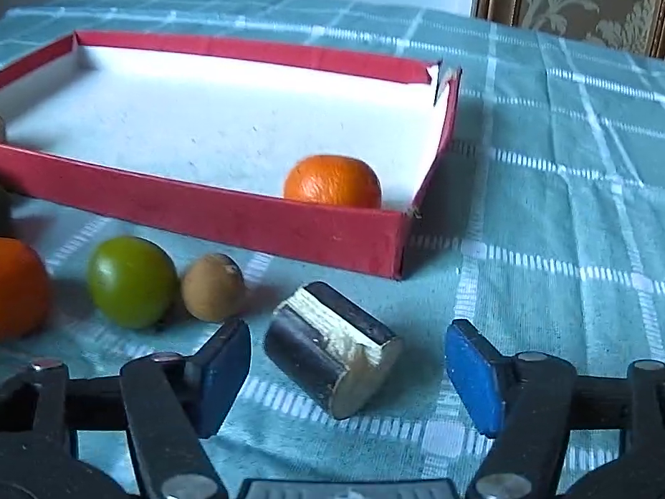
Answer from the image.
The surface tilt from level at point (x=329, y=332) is 17 deg.
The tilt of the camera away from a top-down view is 51 deg.
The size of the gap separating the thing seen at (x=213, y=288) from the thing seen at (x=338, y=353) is 2.9 centimeters.
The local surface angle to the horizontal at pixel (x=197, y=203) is 83 deg.
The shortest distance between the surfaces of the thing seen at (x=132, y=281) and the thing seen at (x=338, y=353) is 4.2 centimeters.
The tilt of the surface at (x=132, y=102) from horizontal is 2 deg.
